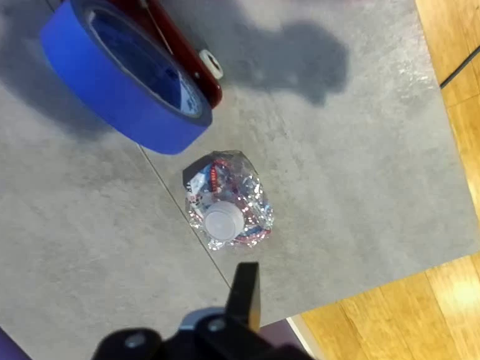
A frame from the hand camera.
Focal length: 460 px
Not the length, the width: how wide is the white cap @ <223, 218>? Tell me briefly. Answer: The white cap @ <223, 218> measures 2.8 cm across.
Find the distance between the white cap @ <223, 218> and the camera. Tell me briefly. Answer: The z-distance from the camera to the white cap @ <223, 218> is 31.9 cm.
